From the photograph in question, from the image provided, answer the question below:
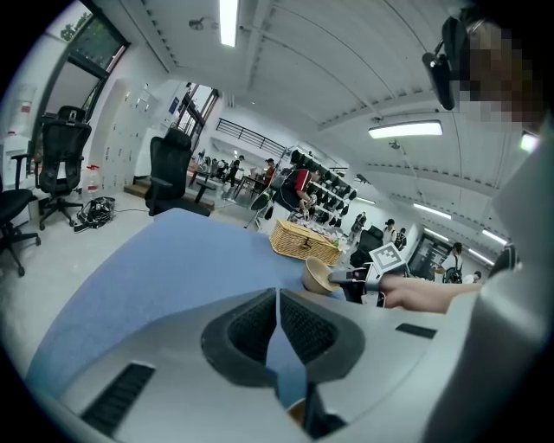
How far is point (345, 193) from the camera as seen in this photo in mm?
2974

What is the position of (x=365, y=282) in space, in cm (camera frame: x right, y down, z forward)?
(19.6, 12.9, 23.8)

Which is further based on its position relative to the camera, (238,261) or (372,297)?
(238,261)

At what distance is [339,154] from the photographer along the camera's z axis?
321.5cm

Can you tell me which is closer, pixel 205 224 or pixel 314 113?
pixel 205 224

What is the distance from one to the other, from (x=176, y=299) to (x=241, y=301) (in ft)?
0.565

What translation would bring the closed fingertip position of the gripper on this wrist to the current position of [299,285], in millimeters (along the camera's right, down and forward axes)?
(55, 114, 223)

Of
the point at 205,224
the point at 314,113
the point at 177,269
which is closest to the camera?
the point at 177,269

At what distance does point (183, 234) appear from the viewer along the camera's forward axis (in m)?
0.321

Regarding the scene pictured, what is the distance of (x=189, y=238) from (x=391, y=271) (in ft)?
1.631

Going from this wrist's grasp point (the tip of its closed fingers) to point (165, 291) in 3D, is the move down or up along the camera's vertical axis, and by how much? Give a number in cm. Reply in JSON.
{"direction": "down", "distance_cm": 5.7}

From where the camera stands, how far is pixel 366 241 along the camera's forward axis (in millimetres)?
2151

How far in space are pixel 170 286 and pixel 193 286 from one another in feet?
0.135

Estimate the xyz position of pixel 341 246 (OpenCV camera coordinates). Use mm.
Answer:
(267, 92, 496)

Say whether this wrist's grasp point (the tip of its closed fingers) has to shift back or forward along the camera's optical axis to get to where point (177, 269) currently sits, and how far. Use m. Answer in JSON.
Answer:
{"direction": "forward", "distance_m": 0.102}

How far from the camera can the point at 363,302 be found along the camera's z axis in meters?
0.232

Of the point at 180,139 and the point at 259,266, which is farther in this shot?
the point at 180,139

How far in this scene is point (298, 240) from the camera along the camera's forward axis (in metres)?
0.452

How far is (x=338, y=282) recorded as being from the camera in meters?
0.308

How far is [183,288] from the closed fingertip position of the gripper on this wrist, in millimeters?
193

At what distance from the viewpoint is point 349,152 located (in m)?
3.176

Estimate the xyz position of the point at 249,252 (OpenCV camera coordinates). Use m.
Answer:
(-0.080, 0.088, 0.391)

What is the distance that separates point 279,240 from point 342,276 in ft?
0.754

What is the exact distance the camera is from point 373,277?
0.764 ft

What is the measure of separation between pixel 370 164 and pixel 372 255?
431.0 cm

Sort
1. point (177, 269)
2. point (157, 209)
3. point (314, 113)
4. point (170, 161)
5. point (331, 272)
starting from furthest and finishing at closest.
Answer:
point (314, 113) → point (170, 161) → point (157, 209) → point (331, 272) → point (177, 269)

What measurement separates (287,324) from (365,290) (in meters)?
0.261
